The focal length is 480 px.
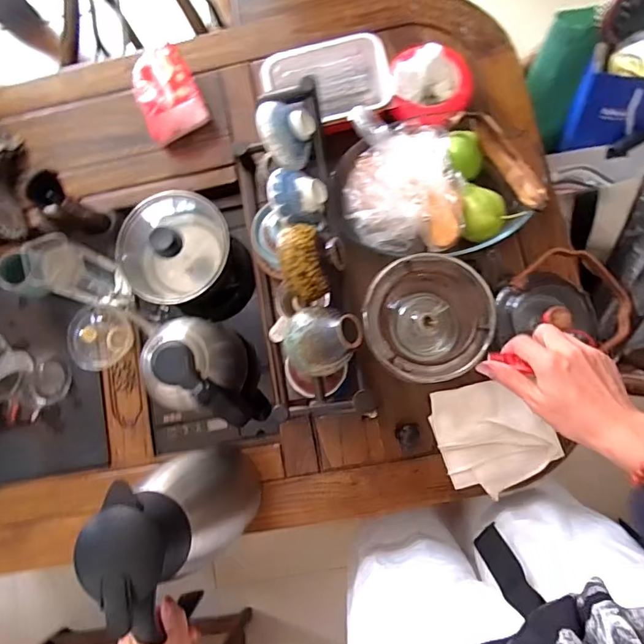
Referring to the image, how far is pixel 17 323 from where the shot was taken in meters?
0.802

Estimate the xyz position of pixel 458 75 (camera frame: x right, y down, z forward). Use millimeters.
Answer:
(205, -369, 723)

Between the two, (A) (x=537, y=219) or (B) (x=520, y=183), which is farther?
(A) (x=537, y=219)

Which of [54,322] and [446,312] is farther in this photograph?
[54,322]

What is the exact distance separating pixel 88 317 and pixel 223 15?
873 millimetres

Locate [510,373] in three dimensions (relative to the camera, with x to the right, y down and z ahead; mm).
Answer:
(183, 50, 468)

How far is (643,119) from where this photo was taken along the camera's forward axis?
0.736 m

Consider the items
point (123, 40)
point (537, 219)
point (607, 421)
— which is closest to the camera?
point (607, 421)

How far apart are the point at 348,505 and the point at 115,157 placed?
657mm

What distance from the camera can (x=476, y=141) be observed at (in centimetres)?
68.0

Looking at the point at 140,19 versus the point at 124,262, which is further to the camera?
the point at 140,19

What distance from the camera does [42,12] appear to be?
1200mm

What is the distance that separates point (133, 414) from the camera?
75.6 centimetres

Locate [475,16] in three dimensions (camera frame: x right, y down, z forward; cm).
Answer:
(25.0, -49.8, 78.6)

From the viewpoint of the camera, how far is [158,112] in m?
0.715

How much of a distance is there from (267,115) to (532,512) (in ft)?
1.981

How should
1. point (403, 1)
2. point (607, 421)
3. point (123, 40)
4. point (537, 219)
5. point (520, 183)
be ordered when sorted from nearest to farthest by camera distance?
point (607, 421) < point (520, 183) < point (537, 219) < point (403, 1) < point (123, 40)

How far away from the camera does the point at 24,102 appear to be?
804 millimetres

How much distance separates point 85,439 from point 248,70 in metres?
0.651

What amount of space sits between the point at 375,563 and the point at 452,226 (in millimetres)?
473

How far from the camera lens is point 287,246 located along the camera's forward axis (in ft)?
1.619

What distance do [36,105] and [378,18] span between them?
22.90 inches

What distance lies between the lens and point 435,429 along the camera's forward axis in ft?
2.205
